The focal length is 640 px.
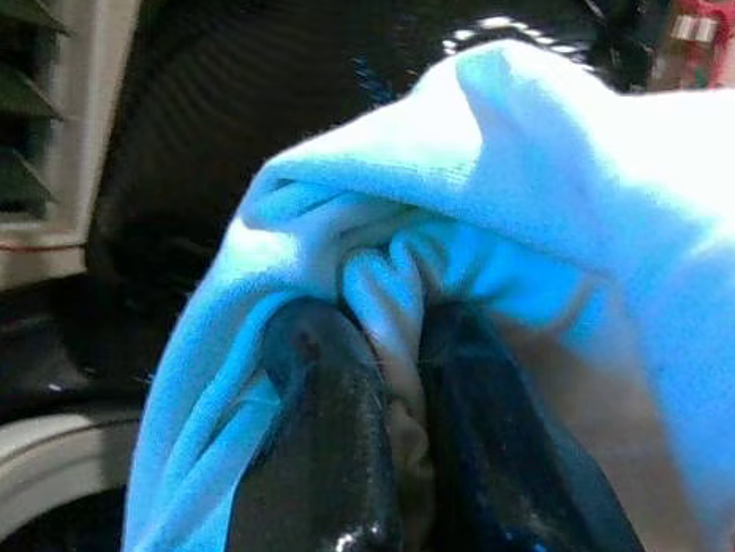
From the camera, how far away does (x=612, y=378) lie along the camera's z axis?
0.09 m

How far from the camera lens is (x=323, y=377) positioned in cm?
7.5

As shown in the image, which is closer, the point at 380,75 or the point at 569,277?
the point at 569,277

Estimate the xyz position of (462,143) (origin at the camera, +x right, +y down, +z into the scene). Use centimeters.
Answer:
(1.3, -1.8, 8.8)

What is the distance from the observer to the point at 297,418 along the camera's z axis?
0.07 m

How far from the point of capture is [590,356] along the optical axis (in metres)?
0.09

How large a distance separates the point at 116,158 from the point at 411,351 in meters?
0.72

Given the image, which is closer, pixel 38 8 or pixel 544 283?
pixel 544 283

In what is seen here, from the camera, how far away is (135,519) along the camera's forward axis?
11.1cm

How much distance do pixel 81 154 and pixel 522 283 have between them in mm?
876

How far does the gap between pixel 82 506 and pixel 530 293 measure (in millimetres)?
723

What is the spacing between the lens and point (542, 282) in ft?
0.30

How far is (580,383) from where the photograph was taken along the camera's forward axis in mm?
95

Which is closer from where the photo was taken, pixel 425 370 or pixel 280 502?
pixel 280 502

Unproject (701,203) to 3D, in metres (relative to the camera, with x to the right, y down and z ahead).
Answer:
(0.038, -0.008, 0.076)

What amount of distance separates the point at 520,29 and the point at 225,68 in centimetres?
27.1

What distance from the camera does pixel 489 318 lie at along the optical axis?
9.4 centimetres

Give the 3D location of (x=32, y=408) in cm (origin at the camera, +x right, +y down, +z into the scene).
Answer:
(-35.8, 14.2, 66.3)

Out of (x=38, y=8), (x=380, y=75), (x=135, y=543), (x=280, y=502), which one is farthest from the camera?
(x=38, y=8)

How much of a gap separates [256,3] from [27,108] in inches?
16.65

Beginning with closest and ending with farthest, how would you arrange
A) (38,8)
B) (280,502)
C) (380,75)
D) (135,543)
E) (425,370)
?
(280,502), (425,370), (135,543), (380,75), (38,8)

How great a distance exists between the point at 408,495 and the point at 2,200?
0.90 metres

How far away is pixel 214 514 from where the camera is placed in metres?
0.10
